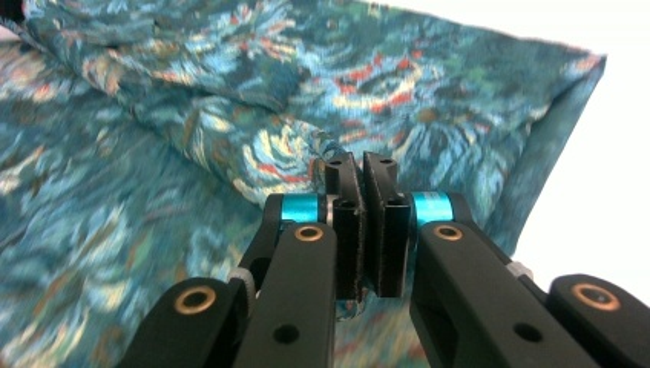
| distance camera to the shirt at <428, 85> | 211 mm. |
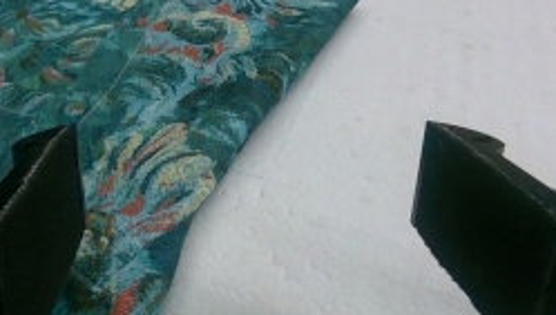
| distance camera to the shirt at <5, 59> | 230 mm. |
